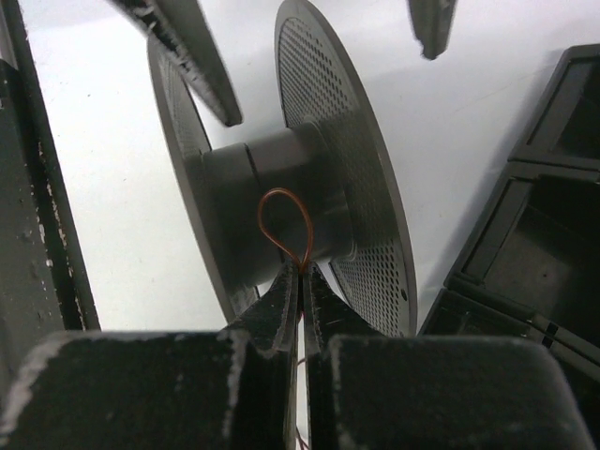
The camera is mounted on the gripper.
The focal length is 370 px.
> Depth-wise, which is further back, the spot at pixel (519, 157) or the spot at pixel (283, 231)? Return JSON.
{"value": "spot at pixel (519, 157)"}
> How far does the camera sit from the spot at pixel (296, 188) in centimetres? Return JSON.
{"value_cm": 18.4}
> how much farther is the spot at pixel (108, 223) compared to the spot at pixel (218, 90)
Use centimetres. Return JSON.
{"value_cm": 19.4}
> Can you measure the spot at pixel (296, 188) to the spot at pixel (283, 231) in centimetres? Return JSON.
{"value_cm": 2.2}
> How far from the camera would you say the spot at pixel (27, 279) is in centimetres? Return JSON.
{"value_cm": 28.9}
